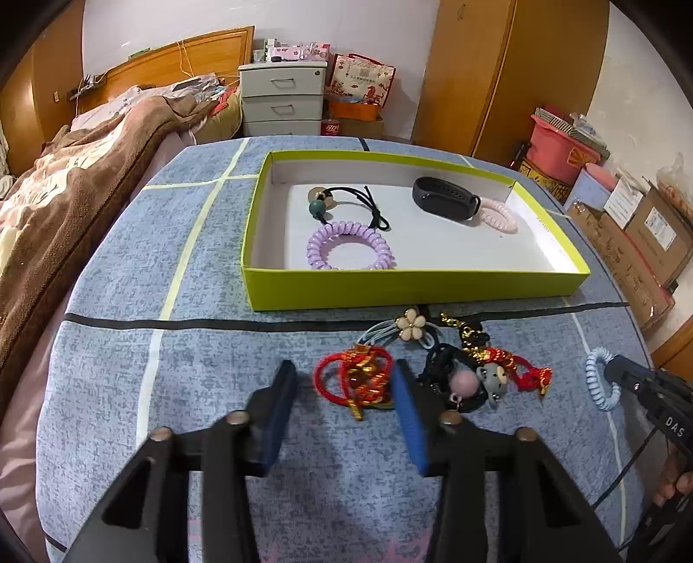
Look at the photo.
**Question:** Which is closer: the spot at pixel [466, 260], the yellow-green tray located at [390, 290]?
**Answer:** the yellow-green tray located at [390, 290]

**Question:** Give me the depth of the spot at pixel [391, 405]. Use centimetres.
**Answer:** about 11.6 cm

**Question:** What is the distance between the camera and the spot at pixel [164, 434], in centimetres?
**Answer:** about 6.3 cm

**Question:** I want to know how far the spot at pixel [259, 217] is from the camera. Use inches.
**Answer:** about 6.4 in

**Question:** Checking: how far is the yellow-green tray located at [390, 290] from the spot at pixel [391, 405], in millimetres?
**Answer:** about 59 mm

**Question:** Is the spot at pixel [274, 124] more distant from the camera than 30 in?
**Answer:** yes

